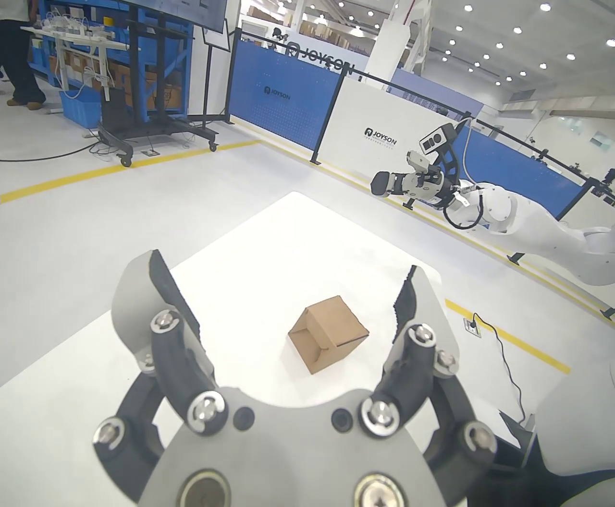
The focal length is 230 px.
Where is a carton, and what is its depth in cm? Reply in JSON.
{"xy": [328, 333], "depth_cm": 33.5}
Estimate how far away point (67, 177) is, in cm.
146.1
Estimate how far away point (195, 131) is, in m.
2.389
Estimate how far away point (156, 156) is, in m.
2.023
